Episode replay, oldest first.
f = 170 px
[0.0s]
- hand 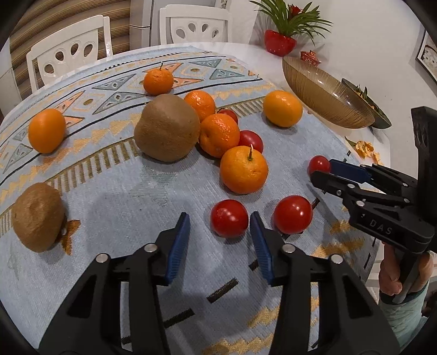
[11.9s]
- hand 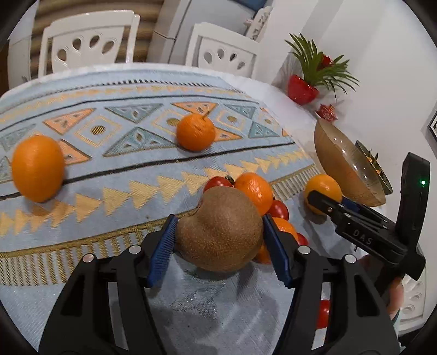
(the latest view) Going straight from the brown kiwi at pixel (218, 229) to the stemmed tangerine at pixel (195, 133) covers one hundred thirteen millimetres.
